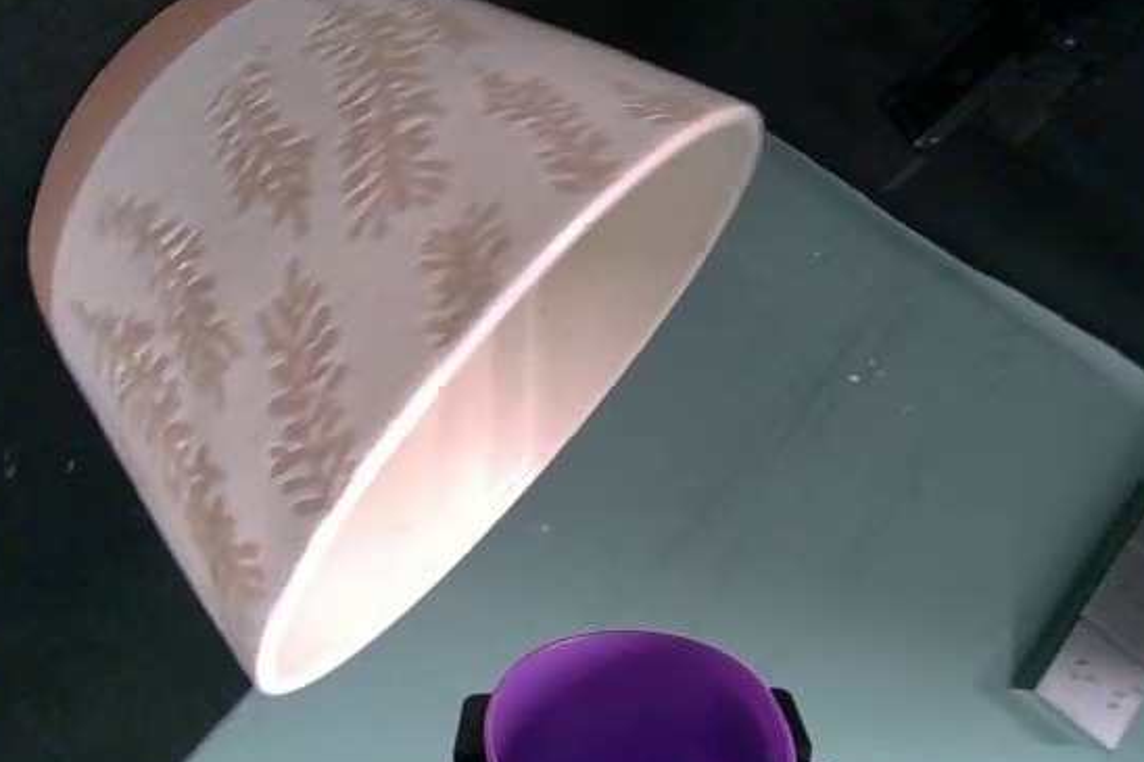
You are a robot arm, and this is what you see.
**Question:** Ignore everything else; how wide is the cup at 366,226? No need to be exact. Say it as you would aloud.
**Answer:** nine centimetres

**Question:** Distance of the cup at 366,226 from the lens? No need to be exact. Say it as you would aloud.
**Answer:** ten centimetres

